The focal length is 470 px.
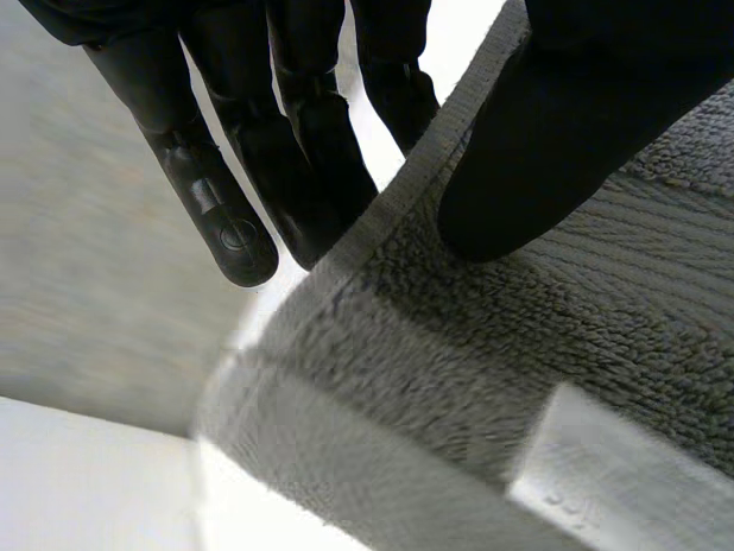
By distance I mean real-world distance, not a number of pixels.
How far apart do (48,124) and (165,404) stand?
1.193 feet

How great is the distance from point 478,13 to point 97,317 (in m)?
0.532

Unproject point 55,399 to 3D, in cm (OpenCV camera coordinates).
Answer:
(-37.8, 15.1, 56.4)

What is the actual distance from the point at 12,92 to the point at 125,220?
0.165 m

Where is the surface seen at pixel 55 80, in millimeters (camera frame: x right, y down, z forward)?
(-333, -209, 499)

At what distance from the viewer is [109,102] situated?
523mm

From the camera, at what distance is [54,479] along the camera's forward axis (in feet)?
1.513

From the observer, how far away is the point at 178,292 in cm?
59.8

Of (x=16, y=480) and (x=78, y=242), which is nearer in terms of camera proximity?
(x=16, y=480)

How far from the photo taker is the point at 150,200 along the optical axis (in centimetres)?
56.1

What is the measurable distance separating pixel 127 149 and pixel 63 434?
33.2cm

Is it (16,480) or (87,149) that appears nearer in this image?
(16,480)

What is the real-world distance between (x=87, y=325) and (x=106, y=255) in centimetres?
8.9

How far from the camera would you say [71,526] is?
1.374 ft

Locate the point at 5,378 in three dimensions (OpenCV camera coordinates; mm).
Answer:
(-417, 119, 538)

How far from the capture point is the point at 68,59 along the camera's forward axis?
0.500 metres

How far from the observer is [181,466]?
0.567 m

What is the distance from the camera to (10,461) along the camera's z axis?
0.460m

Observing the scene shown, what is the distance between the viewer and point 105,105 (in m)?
0.522

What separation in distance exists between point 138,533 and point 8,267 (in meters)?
0.321
